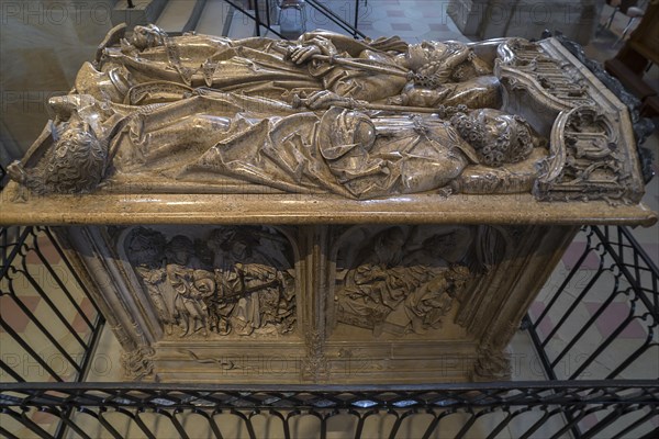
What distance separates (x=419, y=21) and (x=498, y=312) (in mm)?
4974

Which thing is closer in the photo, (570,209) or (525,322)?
(570,209)

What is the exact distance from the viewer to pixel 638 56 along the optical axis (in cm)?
516

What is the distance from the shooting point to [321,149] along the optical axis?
5.93ft

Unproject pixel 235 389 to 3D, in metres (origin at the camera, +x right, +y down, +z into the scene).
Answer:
(-0.33, 0.60, 1.53)

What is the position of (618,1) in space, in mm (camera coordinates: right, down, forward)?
(4096, -3085, 6148)

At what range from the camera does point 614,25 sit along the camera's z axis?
6539 mm

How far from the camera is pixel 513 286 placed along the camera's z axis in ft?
7.13

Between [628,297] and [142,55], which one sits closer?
[142,55]

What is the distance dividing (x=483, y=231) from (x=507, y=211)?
321 millimetres

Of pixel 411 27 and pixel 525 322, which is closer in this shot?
pixel 525 322

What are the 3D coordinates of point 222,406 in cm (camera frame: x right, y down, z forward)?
(-40, 69, 161)

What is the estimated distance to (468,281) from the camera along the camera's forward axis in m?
2.30

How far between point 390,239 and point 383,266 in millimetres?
185

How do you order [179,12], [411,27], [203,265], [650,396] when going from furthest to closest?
[411,27] > [179,12] > [203,265] > [650,396]

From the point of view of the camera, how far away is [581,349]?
9.55ft

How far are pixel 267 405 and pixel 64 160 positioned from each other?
1.19 m

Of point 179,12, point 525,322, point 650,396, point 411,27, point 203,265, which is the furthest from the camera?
point 411,27

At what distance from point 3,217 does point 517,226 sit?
2111 mm

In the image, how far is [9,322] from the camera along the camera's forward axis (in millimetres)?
3086

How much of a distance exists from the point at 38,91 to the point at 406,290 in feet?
12.6

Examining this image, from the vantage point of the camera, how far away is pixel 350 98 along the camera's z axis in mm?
2254

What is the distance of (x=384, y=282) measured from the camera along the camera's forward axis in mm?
2262
